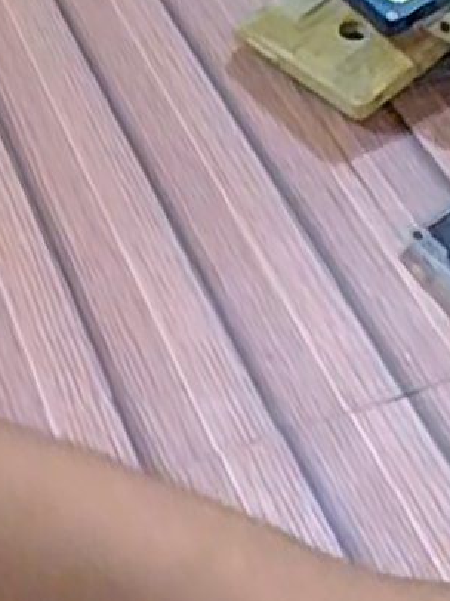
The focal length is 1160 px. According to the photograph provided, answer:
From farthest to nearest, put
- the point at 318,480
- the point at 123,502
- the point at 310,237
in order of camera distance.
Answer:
the point at 310,237
the point at 318,480
the point at 123,502

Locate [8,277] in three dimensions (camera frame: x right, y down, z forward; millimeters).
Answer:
(-71, -7, 379)

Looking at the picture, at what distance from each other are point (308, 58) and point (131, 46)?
0.227 feet

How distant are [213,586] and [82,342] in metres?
0.137

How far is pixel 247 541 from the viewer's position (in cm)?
25.4

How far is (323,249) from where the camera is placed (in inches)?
15.87

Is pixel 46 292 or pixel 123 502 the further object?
pixel 46 292

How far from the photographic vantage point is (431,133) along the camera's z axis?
1.457 ft

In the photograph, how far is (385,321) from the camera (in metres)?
0.383

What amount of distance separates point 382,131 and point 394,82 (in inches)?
0.74

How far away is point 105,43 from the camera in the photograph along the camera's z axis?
44.7 cm

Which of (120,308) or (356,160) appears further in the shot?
(356,160)

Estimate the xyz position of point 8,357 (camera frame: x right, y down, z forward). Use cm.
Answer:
(-6.7, 1.8, 36.3)

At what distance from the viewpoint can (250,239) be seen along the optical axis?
399 millimetres

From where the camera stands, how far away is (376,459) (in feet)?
1.169

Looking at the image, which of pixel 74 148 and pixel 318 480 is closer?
pixel 318 480

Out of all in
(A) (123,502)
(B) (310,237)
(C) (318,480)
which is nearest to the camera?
(A) (123,502)

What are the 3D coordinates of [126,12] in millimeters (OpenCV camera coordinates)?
(-39, -116, 459)

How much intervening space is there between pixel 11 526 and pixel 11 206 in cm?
17.2

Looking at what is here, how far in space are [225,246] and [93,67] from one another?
0.099 meters

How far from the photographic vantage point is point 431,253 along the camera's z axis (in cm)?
39.8

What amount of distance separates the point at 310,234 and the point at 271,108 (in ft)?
0.212

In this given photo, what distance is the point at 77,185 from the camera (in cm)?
40.7
